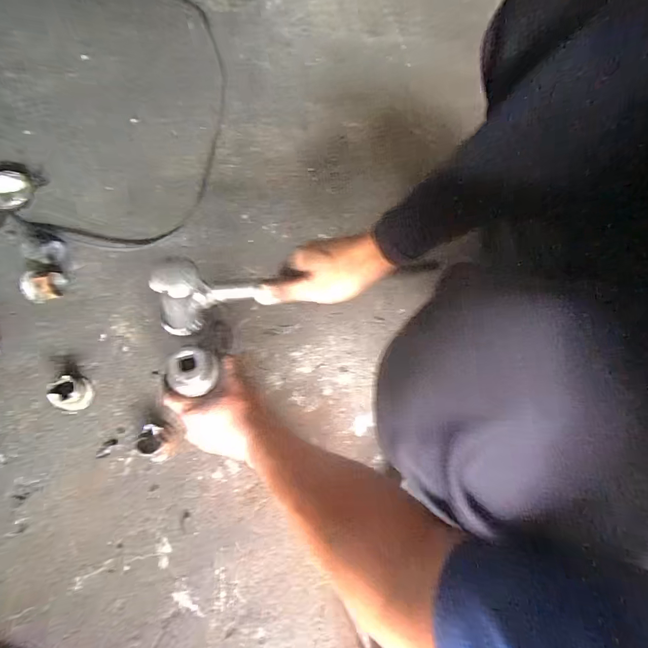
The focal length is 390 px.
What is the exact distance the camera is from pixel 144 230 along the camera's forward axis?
733mm

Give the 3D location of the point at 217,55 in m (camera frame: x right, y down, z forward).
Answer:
(-0.262, -0.663, 0.968)

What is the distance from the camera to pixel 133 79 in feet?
2.993

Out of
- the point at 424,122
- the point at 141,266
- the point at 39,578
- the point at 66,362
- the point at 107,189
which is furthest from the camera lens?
the point at 424,122

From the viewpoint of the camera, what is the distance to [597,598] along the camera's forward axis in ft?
0.582

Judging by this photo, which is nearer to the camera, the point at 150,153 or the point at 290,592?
the point at 290,592

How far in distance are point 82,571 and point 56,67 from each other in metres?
1.031

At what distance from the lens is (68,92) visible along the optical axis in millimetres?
874

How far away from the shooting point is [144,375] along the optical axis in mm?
615

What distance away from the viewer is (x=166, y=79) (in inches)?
35.59

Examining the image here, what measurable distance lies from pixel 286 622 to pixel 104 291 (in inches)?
22.66

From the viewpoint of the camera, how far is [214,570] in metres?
0.515

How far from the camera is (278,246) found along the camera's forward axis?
73.0 centimetres

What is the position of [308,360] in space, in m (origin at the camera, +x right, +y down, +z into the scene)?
(-0.026, 0.060, 0.641)

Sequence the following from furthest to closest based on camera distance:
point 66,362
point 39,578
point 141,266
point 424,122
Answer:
point 424,122
point 141,266
point 66,362
point 39,578

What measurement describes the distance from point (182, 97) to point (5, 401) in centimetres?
71.7

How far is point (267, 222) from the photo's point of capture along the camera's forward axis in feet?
2.460

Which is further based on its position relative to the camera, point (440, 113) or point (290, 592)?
point (440, 113)

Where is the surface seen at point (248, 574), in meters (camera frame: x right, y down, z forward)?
(-0.099, 0.329, 0.515)

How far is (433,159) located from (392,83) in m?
0.265

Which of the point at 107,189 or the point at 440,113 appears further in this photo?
the point at 440,113

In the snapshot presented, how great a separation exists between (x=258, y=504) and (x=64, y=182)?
709 millimetres

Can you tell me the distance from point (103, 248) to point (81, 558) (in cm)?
48.2
